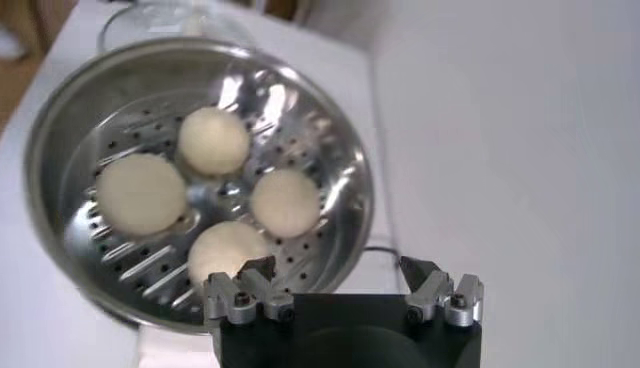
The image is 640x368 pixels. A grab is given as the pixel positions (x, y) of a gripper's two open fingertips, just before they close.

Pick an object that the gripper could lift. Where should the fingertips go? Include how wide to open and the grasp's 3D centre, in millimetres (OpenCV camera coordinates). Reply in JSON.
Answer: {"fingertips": [[171, 135], [254, 155]], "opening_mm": 90, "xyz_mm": [-122, -47, 370]}

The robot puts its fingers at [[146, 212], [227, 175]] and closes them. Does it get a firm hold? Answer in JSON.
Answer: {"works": false, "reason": "finger_hits_object"}

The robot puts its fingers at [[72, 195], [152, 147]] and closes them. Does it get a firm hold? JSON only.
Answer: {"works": false, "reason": "slips"}

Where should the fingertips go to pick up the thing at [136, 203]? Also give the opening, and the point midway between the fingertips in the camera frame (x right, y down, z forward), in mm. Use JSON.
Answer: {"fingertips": [[86, 204], [193, 193]], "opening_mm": 90, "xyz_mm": [-171, 10, 313]}

